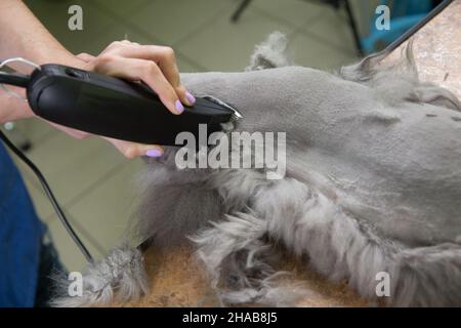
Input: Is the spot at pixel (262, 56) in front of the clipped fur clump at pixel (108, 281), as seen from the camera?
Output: No.
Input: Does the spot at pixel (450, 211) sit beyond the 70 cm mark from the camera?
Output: No.
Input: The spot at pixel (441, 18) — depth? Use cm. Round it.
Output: 78 cm.
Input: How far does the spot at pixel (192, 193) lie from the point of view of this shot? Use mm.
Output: 581 mm.
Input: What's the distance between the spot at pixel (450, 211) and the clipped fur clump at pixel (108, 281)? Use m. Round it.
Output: 0.29 m.
